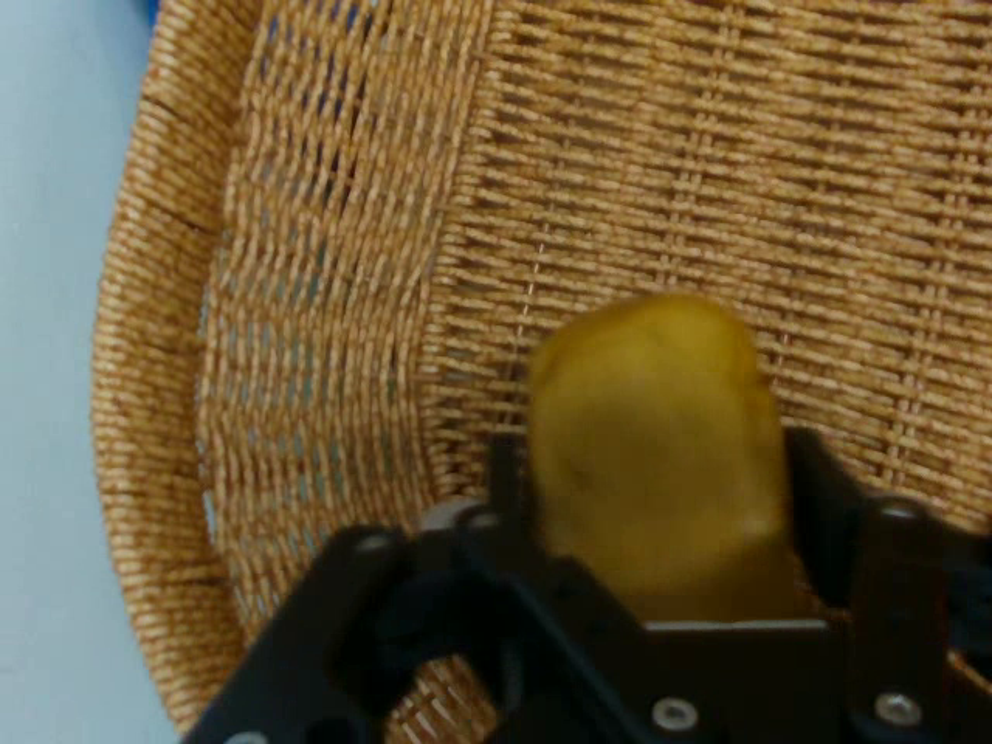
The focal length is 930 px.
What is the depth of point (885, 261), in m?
0.214
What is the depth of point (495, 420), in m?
0.237
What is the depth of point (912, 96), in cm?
21.5
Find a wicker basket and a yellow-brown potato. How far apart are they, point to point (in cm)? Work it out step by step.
Wicker basket: at (380, 192), depth ≈ 24.0 cm
Yellow-brown potato: at (656, 434), depth ≈ 17.1 cm
Offset in the image plane ≈ 8.2 cm
Depth offset = 24.0 - 17.1 = 6.9 cm
Distance = sqrt(offset in the image plane^2 + depth offset^2) = sqrt(8.2^2 + 6.9^2) = 10.7 cm
